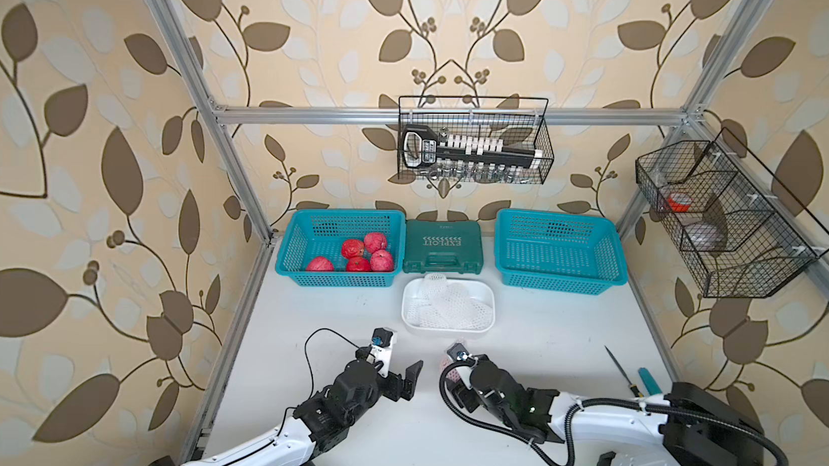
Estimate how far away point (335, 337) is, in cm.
69.7
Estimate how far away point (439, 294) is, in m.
1.009
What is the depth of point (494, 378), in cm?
63.7
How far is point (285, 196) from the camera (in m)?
1.156
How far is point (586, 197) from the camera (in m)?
1.148
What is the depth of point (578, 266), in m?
1.151
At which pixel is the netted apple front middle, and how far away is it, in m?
(351, 248), 1.117 m
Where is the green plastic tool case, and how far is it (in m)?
(430, 246), 1.134 m
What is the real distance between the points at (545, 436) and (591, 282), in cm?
53.1
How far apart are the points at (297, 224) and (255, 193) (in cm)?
16.8
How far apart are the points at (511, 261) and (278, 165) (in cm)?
75.6
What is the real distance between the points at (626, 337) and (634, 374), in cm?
10.6
